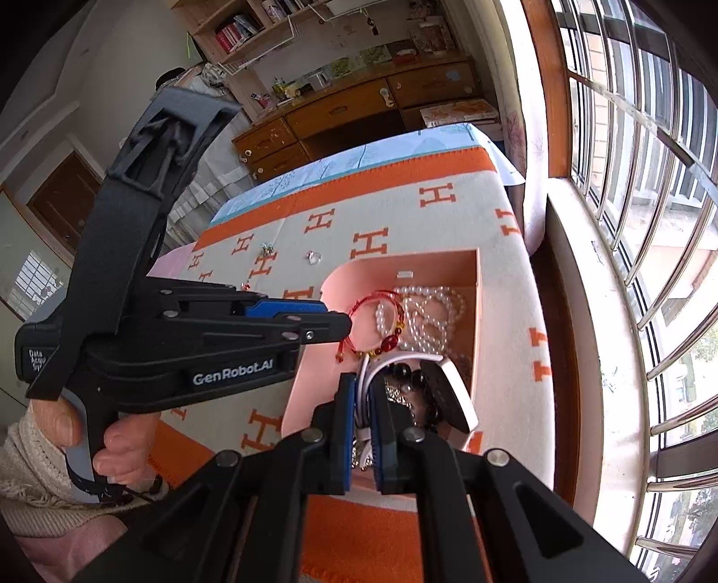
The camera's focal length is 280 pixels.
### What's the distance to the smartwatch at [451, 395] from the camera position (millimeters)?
about 126 millimeters

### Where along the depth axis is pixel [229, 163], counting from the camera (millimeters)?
about 1234 millimeters

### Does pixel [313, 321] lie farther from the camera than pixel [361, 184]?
no

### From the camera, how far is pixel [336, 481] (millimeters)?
about 63 millimeters

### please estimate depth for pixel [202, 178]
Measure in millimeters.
about 1240 millimeters

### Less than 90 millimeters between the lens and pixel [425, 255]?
no

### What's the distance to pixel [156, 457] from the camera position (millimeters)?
about 277 millimeters

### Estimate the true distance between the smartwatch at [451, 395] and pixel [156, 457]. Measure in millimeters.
about 417 millimeters

